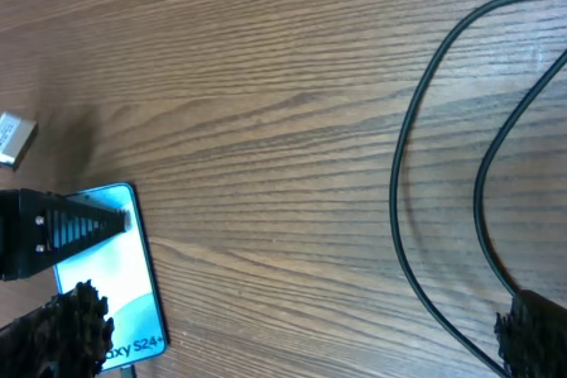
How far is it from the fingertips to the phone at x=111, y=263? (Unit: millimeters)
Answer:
332 mm
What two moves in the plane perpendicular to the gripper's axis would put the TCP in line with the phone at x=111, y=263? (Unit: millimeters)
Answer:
left 182 mm and down 166 mm
